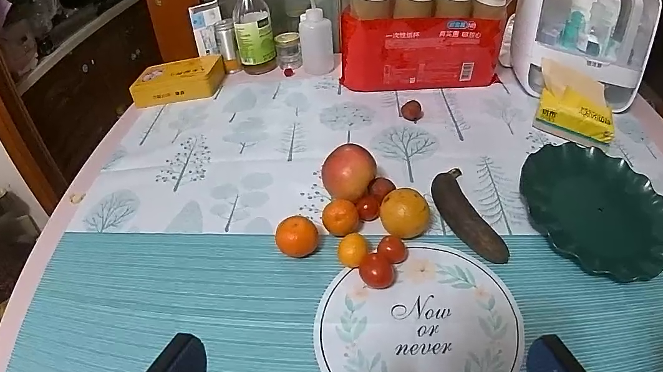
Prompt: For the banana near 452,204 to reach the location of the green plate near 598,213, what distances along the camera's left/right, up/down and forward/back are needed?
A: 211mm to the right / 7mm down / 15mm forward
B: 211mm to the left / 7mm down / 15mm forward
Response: A

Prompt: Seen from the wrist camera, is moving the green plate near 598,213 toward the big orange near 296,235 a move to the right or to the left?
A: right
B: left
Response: B

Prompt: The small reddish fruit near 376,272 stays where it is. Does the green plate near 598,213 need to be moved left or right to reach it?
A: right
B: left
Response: B

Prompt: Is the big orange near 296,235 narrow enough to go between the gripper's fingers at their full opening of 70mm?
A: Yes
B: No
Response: A

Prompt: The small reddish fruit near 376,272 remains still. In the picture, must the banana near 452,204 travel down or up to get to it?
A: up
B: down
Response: B

